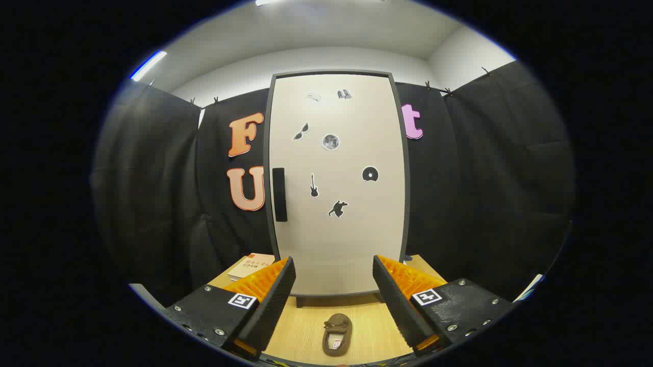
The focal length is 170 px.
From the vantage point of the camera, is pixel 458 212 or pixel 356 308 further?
pixel 458 212

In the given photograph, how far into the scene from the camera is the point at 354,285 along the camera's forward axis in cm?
39.3

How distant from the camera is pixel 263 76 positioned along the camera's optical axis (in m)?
0.906

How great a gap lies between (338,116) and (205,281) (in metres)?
1.324

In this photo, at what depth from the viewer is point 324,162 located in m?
0.384

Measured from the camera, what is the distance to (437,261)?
85.9 centimetres

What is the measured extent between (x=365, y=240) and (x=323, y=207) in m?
0.142

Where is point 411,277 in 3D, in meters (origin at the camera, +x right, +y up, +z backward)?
(0.059, -0.074, -0.096)

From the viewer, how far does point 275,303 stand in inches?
3.33

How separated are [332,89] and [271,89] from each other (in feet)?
0.584

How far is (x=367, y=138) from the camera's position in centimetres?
38.5

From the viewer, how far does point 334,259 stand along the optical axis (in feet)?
1.281

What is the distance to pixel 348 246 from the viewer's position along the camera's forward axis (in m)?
0.391

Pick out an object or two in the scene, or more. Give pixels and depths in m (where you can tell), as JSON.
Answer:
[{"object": "round moon-like disc", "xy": [330, 141], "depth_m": 0.383}, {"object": "record-like disc", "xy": [370, 174], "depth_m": 0.387}, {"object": "worktop", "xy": [306, 331]}, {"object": "guitar", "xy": [313, 187], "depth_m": 0.384}]

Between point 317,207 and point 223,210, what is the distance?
2.669ft

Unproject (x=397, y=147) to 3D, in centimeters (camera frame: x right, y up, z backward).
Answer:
(16.7, 12.3, -38.6)

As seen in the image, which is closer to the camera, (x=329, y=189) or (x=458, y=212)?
(x=329, y=189)
